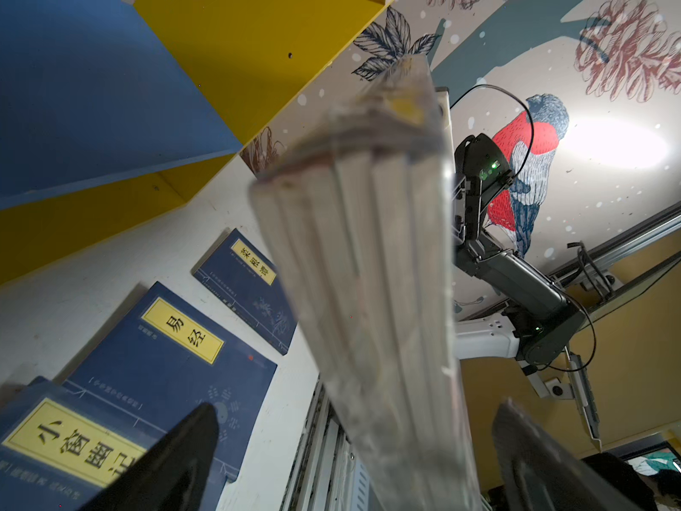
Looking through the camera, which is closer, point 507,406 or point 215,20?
point 507,406

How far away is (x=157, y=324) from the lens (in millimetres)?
331

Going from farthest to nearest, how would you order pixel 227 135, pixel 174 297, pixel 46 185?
pixel 227 135 > pixel 174 297 > pixel 46 185

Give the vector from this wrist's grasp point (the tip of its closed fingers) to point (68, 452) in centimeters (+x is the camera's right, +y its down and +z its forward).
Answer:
(-20.8, 8.9, 13.4)

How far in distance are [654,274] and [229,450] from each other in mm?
807

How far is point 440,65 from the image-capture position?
0.615 meters

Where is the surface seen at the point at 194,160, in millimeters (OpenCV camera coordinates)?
(-161, -98, 325)

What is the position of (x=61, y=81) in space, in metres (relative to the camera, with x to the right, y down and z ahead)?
(-0.213, -0.125, 0.228)

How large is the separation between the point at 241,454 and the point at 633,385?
121.9 cm

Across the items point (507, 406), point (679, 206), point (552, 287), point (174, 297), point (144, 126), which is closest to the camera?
point (507, 406)

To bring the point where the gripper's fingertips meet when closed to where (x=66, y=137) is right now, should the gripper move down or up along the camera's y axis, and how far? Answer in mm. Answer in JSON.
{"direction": "up", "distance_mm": 126}

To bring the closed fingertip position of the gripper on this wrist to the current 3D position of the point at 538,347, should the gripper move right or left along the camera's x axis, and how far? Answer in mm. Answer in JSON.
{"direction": "right", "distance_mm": 332}

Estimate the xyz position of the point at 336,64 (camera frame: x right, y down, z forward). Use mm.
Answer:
(-7, -413, 657)

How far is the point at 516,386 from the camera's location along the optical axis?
3.120 ft

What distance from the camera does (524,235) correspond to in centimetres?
72.5

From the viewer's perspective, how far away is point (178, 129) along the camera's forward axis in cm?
31.8

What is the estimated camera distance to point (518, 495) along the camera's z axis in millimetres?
80

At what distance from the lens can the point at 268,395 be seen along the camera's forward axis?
1.372 feet

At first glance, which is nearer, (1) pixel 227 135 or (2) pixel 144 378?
(2) pixel 144 378

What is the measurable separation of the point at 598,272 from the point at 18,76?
988 millimetres

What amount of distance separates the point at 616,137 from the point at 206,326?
884 millimetres

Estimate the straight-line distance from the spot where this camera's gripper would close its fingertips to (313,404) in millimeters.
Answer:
429

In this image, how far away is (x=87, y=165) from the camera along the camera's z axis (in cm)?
21.0

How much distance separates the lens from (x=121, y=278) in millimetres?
339

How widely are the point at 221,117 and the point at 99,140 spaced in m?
0.207

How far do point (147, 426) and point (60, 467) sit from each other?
0.201 ft

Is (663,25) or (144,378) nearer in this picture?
(144,378)
